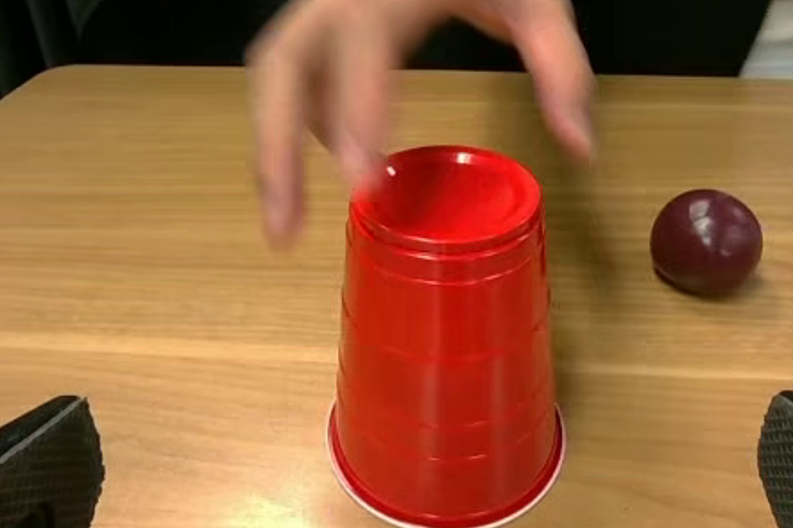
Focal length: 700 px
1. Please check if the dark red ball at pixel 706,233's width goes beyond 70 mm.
No.
